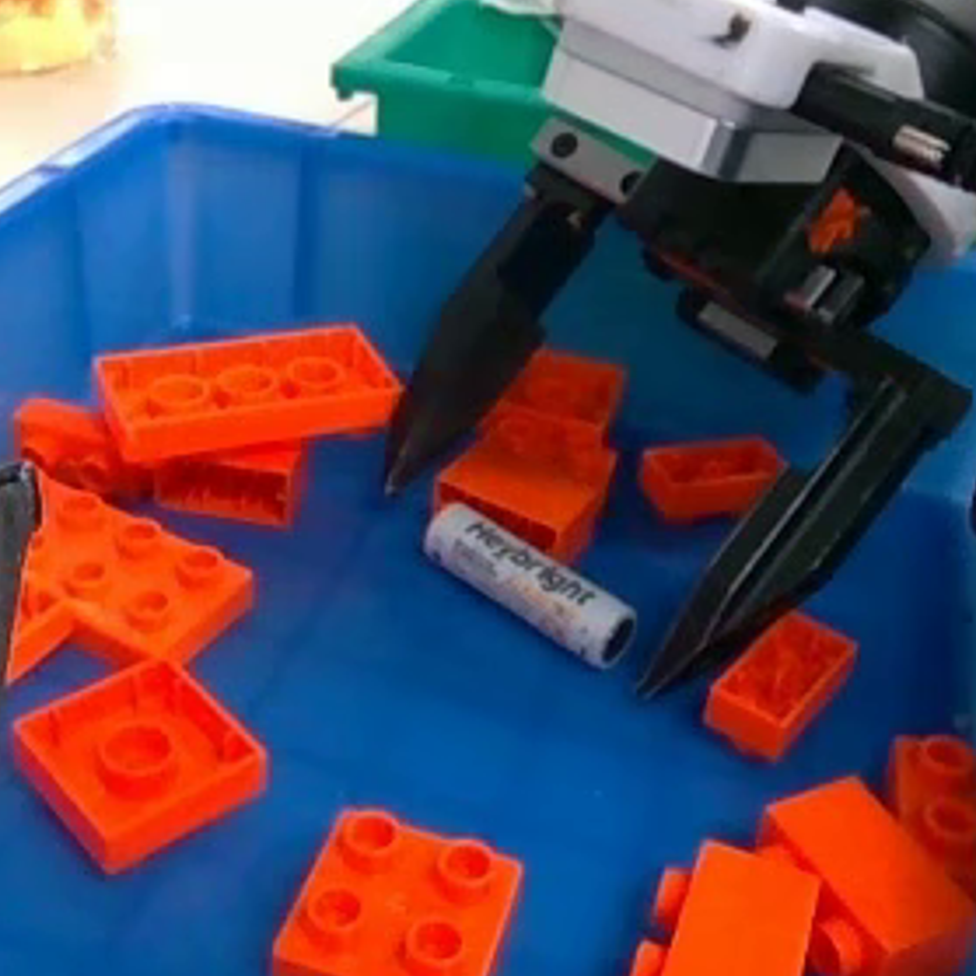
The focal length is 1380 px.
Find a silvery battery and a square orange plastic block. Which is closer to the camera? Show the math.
Silvery battery: pixel (491, 557), depth ≈ 27.0 cm
Square orange plastic block: pixel (390, 939), depth ≈ 20.3 cm
Compare the depths: 20.3 < 27.0
Closer to the camera: square orange plastic block
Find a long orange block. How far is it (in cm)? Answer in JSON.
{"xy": [893, 939], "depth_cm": 20.0}
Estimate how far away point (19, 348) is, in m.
0.30
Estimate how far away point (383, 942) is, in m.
0.20
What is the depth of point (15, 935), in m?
0.21
